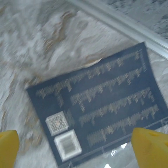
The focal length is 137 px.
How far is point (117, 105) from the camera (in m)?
0.202
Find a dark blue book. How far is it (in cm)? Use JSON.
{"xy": [101, 105], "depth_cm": 19.9}
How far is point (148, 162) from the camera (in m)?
0.076
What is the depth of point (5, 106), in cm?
20.4
